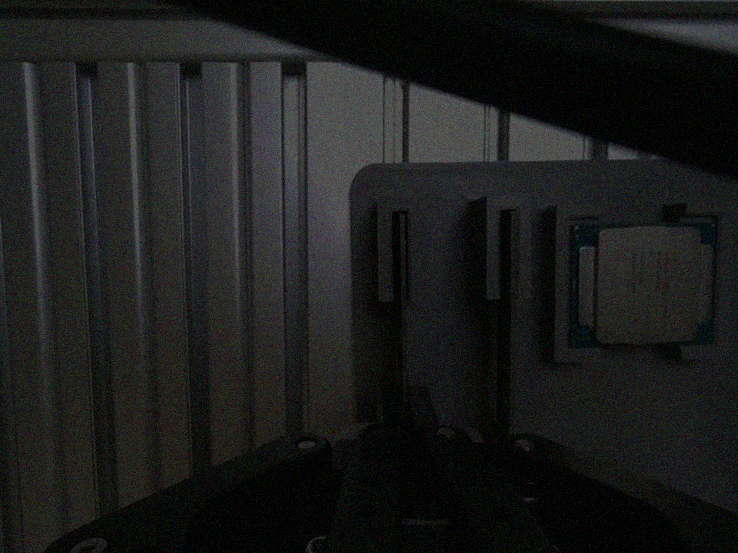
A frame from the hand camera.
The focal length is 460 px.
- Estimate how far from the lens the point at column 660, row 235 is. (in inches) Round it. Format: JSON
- {"result_in": 6}
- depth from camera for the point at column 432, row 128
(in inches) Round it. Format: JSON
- {"result_in": 7}
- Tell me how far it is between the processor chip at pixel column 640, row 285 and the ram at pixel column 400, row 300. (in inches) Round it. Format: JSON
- {"result_in": 3}
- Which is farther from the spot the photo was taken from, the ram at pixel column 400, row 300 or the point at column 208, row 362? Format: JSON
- {"result": "point at column 208, row 362"}
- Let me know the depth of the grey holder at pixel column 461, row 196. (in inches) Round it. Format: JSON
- {"result_in": 7}
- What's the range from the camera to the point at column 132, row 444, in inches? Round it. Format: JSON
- {"result_in": 7}
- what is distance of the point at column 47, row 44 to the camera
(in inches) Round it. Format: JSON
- {"result_in": 7}
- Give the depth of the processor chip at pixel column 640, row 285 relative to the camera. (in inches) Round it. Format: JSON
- {"result_in": 6}
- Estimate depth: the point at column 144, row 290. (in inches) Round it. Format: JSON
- {"result_in": 7}
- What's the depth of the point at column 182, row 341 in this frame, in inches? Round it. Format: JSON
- {"result_in": 7}
